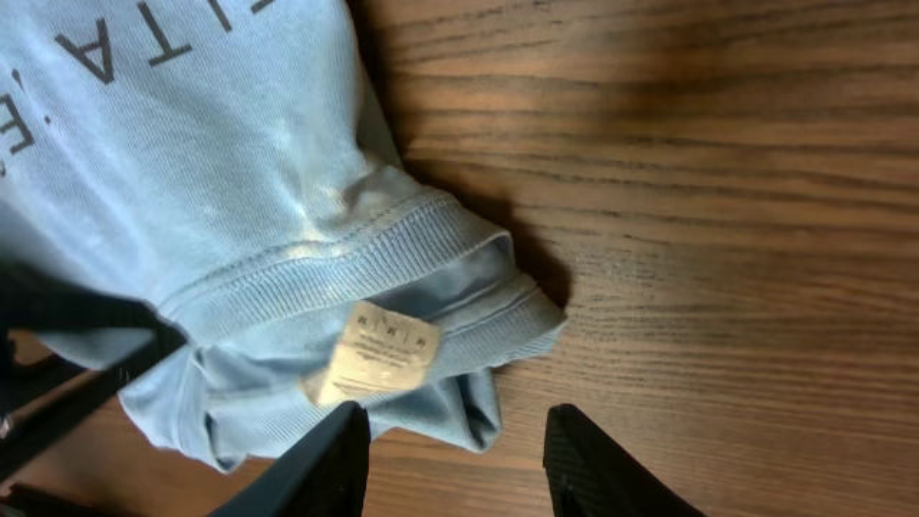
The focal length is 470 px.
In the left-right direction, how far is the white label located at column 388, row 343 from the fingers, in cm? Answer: Left by 2.2 cm.
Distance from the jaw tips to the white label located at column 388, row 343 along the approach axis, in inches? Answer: 2.1 in.
